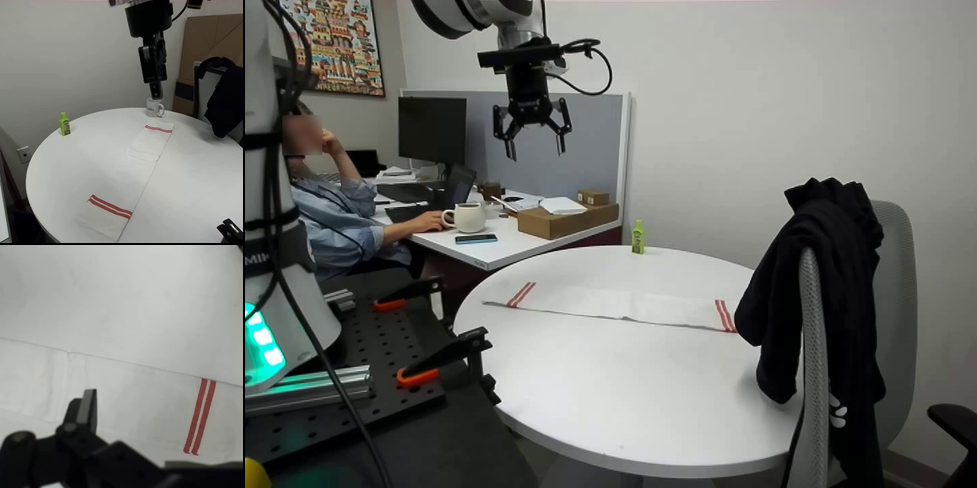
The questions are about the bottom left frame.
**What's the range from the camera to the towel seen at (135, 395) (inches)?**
20.6

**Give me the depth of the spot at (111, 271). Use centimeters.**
52.7

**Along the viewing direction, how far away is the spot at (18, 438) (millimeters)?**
107

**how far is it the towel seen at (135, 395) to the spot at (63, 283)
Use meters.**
0.252

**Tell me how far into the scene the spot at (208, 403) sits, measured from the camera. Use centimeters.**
50.3

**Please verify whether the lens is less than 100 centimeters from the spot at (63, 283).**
yes

